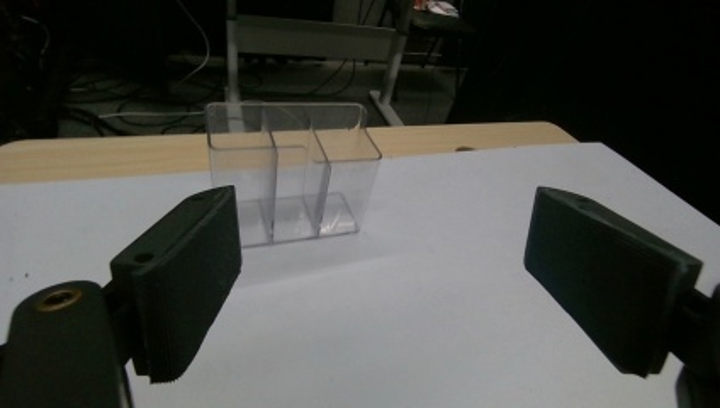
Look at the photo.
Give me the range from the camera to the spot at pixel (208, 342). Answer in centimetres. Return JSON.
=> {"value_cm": 24.7}
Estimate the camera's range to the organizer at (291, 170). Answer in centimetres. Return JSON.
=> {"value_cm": 27.2}
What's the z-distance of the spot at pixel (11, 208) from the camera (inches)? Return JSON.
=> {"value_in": 11.6}
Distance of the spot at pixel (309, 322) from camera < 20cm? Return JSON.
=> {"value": false}
